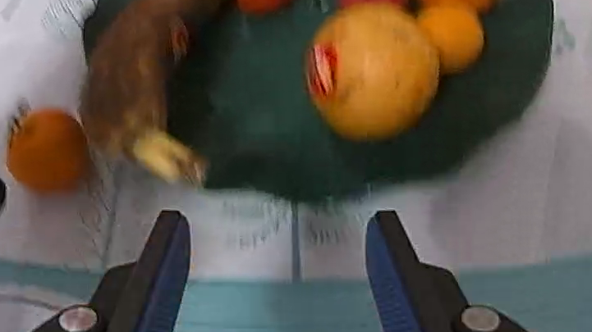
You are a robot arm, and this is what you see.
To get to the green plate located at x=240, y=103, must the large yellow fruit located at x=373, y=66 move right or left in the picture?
Left

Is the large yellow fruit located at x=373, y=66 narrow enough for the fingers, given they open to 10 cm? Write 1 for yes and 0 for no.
1

